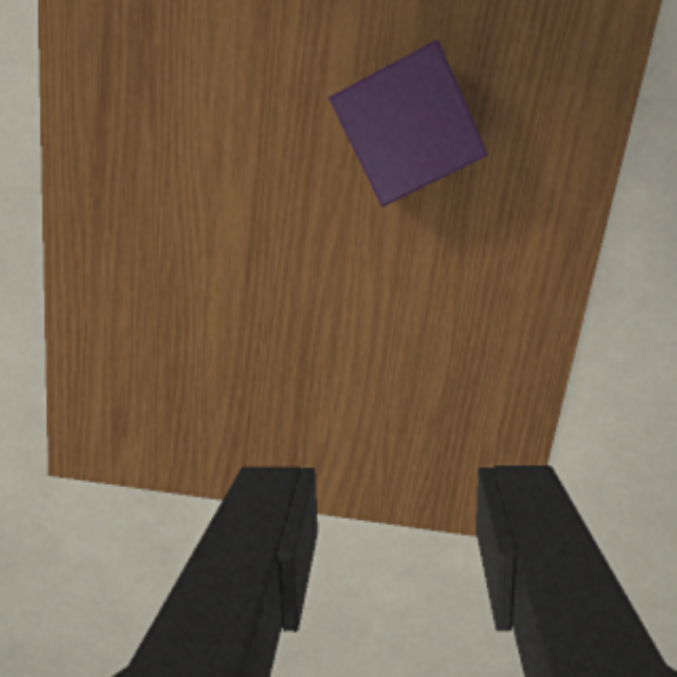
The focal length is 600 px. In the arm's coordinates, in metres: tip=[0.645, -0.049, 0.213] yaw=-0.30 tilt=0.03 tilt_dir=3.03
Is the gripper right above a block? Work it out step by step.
Block: pixel (409, 123)
Where the gripper would land: (408, 243)
Offset right in the image ~ 0.000 m
Offset up in the image ~ 0.061 m
Image right, in the arm's axes = (cos(yaw), sin(yaw)) = (cos(-0.30), sin(-0.30)) = (0.955, -0.296)
Image up, in the arm's axes = (-sin(yaw), cos(yaw)) = (0.296, 0.955)
Move = offset right * image right + offset up * image up = 0.000 * (0.955, -0.296) + 0.061 * (0.296, 0.955) = (0.018, 0.058) m
Target = tip + move = (0.645, -0.049) + (0.018, 0.058) = (0.663, 0.009) m
Distance to move = sqrt(0.018**2 + 0.058**2) = 0.061 m
Lined up (within 0.02 m)? 0.061 >= 0.02, so no
